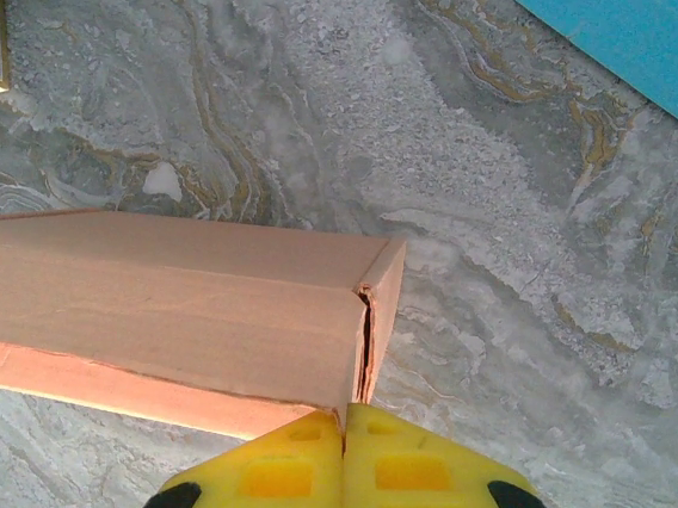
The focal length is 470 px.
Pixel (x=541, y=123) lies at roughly 20cm from the camera.
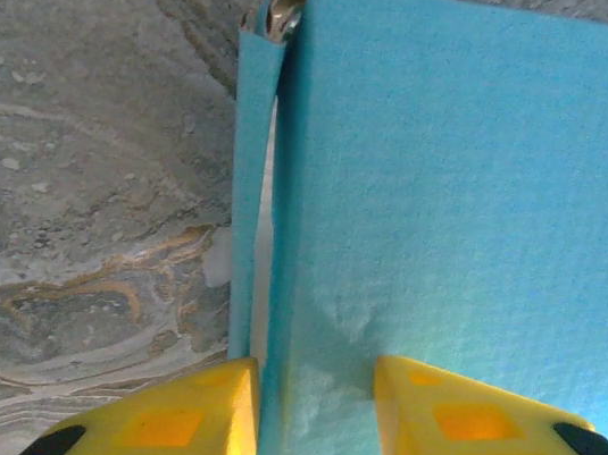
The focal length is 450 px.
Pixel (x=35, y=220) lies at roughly 10cm from the camera.
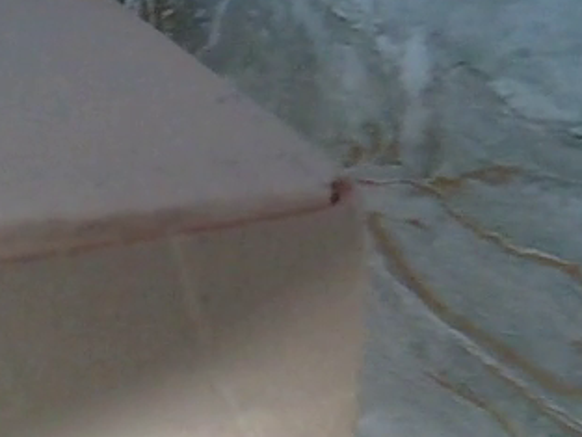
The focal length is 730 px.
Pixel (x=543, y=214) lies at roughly 11cm from the camera.
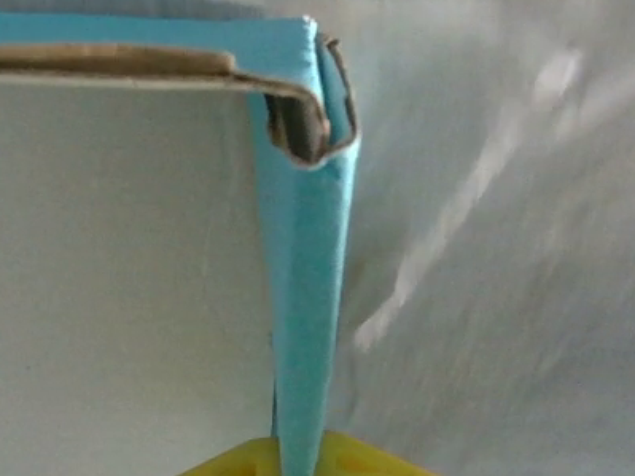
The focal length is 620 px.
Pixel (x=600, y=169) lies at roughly 8cm from the camera.
